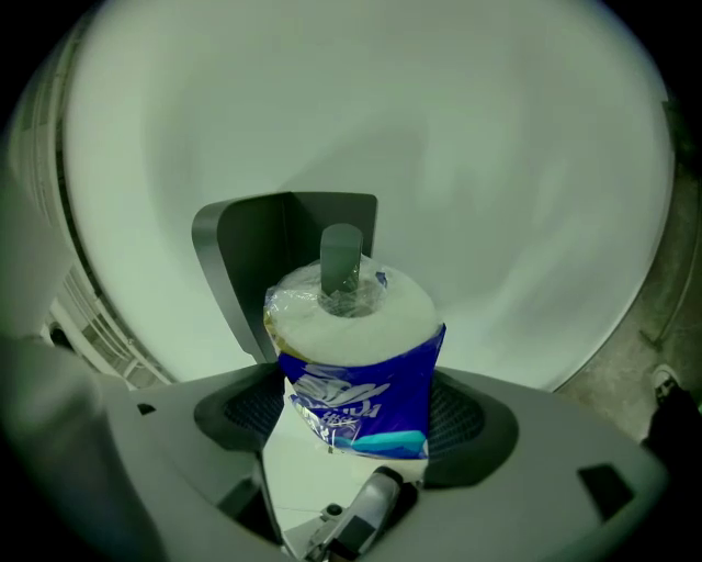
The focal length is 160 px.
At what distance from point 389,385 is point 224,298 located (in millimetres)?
93

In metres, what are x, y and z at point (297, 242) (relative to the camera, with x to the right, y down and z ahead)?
(-0.052, -0.041, 0.160)

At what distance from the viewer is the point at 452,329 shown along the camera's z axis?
20.5cm

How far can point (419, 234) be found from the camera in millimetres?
144

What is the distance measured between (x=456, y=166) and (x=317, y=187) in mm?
120

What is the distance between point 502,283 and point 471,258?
64mm

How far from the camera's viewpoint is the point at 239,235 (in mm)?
76

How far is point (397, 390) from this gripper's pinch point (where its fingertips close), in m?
0.056

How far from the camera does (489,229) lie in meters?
0.130

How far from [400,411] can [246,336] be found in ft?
0.328

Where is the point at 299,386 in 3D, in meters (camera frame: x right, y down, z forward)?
(-0.022, 0.045, 0.064)

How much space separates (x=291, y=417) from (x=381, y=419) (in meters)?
0.790

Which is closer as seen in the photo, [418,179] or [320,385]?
[320,385]

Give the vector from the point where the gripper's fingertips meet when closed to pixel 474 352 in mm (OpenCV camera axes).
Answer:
(217, 65, 123)

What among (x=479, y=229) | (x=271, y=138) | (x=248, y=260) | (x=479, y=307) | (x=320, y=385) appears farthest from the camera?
(x=479, y=307)

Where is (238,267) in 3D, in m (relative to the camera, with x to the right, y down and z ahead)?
(-0.059, -0.008, 0.078)

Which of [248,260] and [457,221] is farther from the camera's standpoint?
[457,221]

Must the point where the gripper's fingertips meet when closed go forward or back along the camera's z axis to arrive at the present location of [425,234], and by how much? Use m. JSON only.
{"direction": "forward", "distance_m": 0.037}

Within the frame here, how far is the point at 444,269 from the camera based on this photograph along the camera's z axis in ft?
0.524

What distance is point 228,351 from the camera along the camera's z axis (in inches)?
12.78

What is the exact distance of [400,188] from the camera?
0.125 m

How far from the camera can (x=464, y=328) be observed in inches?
7.94

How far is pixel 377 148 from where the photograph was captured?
11.0cm

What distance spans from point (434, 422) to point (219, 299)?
5.18 inches

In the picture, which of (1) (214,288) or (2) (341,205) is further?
(2) (341,205)

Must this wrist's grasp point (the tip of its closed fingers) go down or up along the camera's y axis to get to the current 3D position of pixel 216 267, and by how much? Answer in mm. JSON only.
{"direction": "up", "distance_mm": 60}

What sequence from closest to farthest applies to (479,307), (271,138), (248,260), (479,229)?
(248,260)
(271,138)
(479,229)
(479,307)
